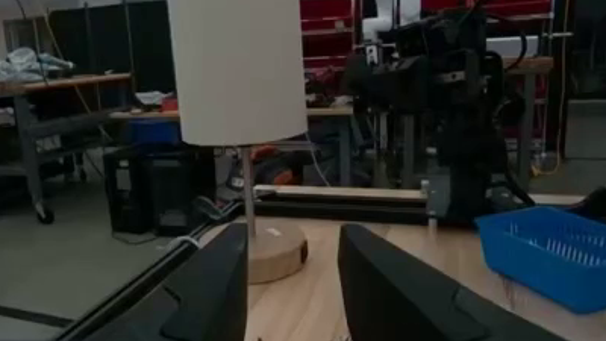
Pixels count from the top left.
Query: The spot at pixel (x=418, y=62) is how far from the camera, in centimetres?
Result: It's roughly 57.4 centimetres from the lens.
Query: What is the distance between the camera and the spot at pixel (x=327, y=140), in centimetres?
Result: Depth: 316.8 centimetres.
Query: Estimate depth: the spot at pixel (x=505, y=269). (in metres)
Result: Roughly 0.580 metres from the viewpoint.
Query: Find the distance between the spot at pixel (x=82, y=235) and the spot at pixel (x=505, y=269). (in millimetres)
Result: That's roughly 2832 millimetres.
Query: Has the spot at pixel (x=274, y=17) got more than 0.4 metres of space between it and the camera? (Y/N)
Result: Y
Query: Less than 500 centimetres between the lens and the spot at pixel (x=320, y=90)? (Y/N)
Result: Y
